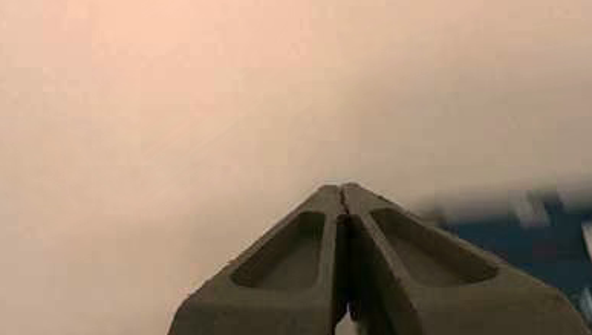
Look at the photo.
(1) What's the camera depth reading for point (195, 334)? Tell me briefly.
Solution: Approximately 8.0 centimetres.
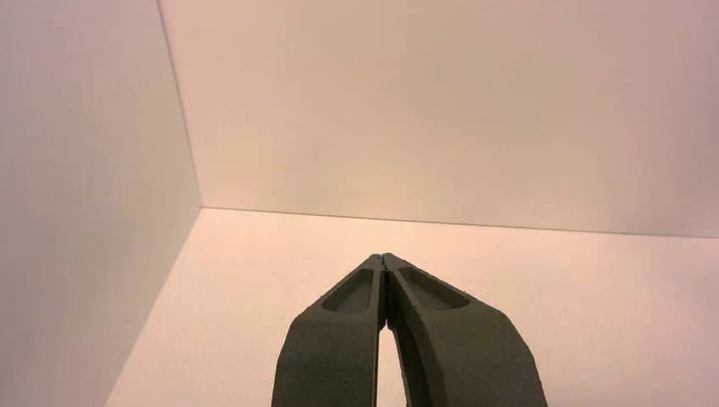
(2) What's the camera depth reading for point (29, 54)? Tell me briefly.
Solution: Approximately 30.1 centimetres.
